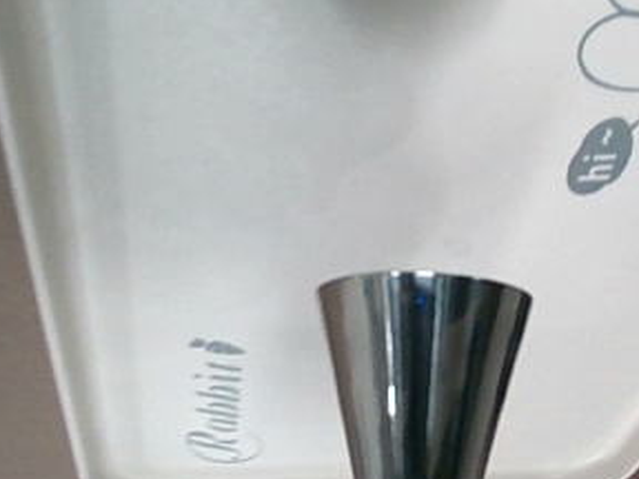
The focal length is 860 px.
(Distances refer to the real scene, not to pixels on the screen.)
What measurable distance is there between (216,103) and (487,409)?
9.7cm

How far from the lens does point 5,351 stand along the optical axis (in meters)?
0.277

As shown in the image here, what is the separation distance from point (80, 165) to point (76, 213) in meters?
0.018

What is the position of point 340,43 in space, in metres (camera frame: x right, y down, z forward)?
(0.005, -0.042, 0.190)

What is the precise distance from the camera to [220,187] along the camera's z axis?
0.730 ft

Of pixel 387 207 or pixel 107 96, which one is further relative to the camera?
pixel 387 207

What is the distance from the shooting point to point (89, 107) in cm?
20.1

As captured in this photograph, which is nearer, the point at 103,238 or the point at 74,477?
the point at 103,238

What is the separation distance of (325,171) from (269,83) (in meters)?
0.031

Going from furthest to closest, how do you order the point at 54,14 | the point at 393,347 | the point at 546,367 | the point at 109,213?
1. the point at 546,367
2. the point at 109,213
3. the point at 54,14
4. the point at 393,347

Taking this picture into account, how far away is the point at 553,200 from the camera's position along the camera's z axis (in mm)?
232

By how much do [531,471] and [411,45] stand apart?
0.797ft

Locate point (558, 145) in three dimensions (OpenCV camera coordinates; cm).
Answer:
(6.1, -2.4, 21.6)

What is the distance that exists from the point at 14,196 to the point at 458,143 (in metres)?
0.109

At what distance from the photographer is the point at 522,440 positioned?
1.134 feet

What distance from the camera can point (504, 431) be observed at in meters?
0.338

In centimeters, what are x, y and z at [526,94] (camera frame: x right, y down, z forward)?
(5.0, -3.5, 20.2)

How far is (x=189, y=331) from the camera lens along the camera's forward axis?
0.270 metres

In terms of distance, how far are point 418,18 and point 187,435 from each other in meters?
0.192

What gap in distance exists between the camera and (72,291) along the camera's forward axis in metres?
0.252

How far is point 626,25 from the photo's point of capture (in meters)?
0.187

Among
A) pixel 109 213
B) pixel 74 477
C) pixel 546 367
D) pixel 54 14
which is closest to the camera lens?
pixel 54 14

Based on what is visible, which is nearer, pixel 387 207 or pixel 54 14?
pixel 54 14
